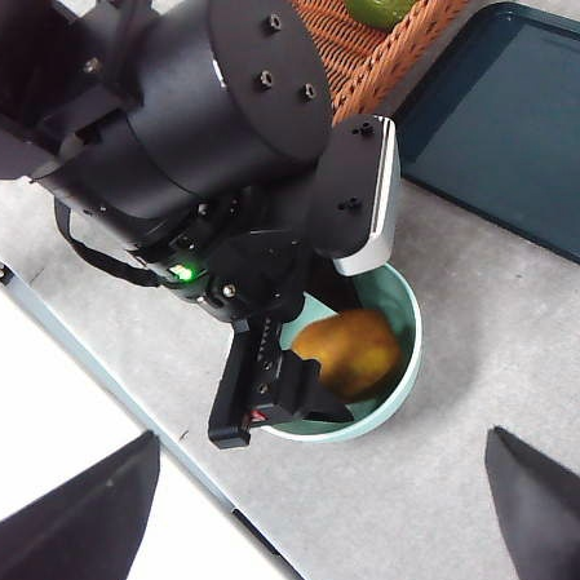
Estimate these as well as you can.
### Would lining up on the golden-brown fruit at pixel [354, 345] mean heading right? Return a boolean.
true

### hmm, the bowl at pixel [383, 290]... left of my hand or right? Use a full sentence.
Relative to the gripper, the bowl at pixel [383, 290] is on the right.

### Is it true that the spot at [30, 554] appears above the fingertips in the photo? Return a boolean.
False.

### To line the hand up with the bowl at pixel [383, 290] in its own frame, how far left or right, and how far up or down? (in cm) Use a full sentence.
The alignment correction needed for the bowl at pixel [383, 290] in the end effector's frame is 3.6 cm right and 4.4 cm down.

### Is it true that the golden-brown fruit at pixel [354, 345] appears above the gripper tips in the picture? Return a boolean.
True.

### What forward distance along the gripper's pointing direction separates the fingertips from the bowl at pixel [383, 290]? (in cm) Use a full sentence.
Ignoring sideways offset, the bowl at pixel [383, 290] is ahead of the fingertips along the tool axis by 22.5 cm.

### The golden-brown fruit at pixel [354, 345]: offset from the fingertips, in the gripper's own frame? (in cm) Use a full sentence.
In the end effector's own frame, reaching the golden-brown fruit at pixel [354, 345] takes a move of 1.7 cm right, 6.6 cm down and 19.3 cm forward.

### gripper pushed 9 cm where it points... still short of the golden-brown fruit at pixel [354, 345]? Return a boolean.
true

